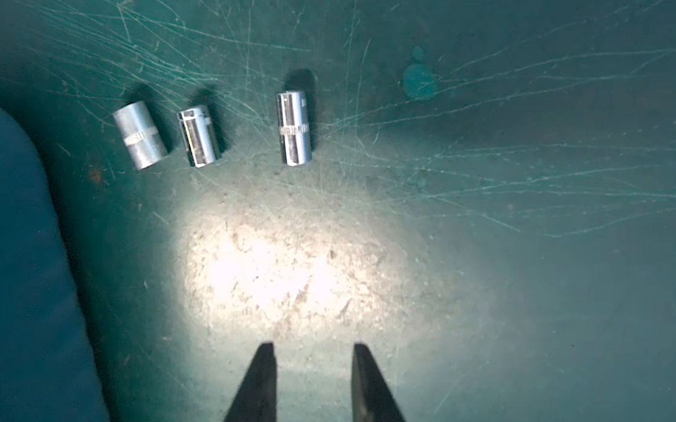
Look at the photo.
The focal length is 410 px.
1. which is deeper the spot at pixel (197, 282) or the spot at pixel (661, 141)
The spot at pixel (197, 282) is farther.
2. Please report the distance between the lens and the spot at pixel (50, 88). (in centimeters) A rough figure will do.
15 cm, roughly.
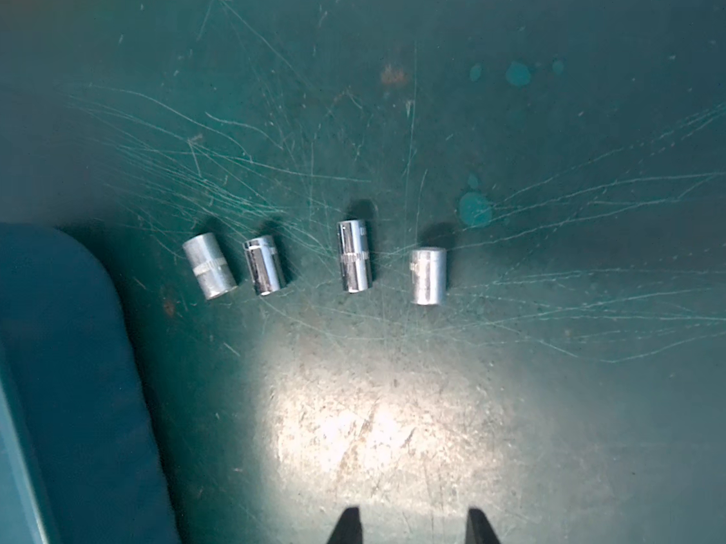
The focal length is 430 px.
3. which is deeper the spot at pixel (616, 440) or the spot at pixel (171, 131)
The spot at pixel (171, 131) is farther.
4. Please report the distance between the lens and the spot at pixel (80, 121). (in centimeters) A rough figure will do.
20 cm, roughly.
